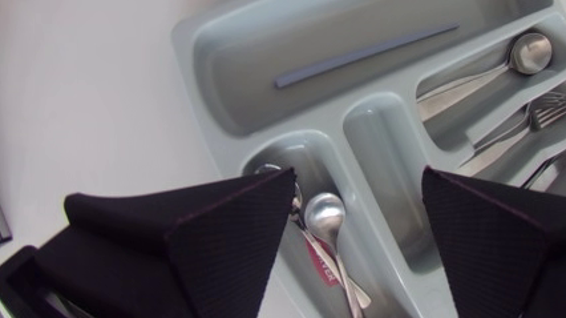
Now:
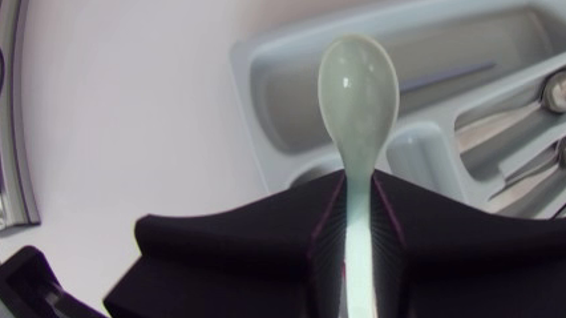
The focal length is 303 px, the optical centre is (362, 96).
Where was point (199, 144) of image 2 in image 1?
[151, 133]
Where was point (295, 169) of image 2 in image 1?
[248, 152]
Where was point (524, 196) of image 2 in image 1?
[494, 162]
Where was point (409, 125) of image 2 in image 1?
[367, 96]
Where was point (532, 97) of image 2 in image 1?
[498, 60]
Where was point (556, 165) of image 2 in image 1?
[526, 129]
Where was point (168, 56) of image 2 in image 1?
[113, 44]
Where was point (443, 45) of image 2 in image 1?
[401, 9]
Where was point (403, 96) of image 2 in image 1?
[360, 64]
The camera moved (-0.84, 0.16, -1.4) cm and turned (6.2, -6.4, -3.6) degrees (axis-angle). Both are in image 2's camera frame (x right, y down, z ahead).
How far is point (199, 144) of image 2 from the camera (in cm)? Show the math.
Match in image 1: (151, 133)
Lens distortion: too large to triangulate
Depth ≈ 19.4 cm
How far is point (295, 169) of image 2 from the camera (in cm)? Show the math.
Match in image 1: (248, 152)
Lens distortion: too large to triangulate
Depth ≈ 17.5 cm
